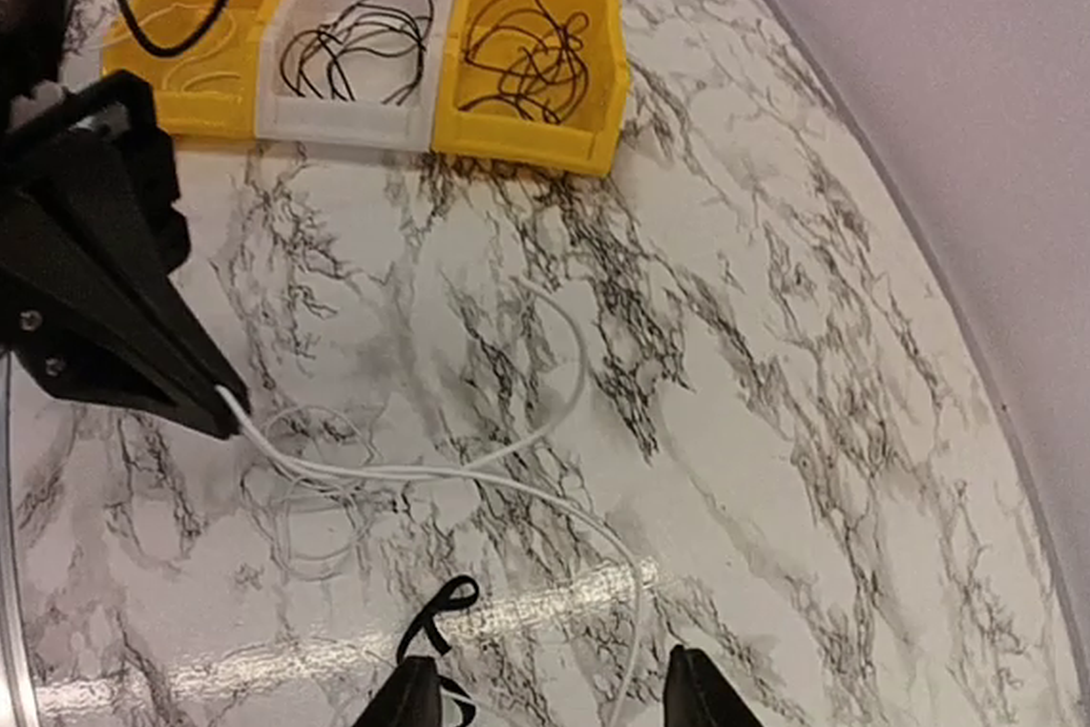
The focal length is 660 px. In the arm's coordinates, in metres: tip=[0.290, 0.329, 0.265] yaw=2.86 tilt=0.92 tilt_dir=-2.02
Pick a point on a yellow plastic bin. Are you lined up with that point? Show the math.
Yellow plastic bin: at (478, 123)
Spot straight below the gripper: (444, 658)
Error right in the image: about -0.001 m
Error up in the image: about 0.314 m
Image right, in the arm's axes = (cos(yaw), sin(yaw)) = (cos(2.86), sin(2.86)) = (-0.961, 0.278)
Image up, in the arm's axes = (-sin(yaw), cos(yaw)) = (-0.278, -0.961)
Move = error right * image right + error up * image up = -0.001 * (-0.961, 0.278) + 0.314 * (-0.278, -0.961) = (-0.086, -0.302) m
New position = tip + move = (0.290, 0.329) + (-0.086, -0.302) = (0.204, 0.027) m
Distance to move = sqrt((-0.086)^2 + (-0.302)^2) = 0.314 m
Lined up (within 0.02 m)? 0.314 >= 0.02, so no
